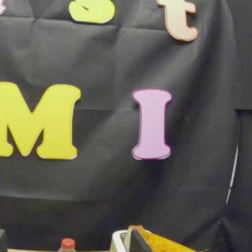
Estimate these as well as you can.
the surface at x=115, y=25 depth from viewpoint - 905 millimeters
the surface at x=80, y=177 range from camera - 861 millimeters
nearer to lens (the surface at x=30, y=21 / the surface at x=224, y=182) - the surface at x=30, y=21
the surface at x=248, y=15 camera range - 919 millimeters
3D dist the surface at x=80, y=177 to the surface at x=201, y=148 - 498 millimeters
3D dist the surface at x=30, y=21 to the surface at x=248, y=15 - 952 millimeters
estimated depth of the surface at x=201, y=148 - 972 millimeters
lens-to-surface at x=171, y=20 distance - 965 millimeters
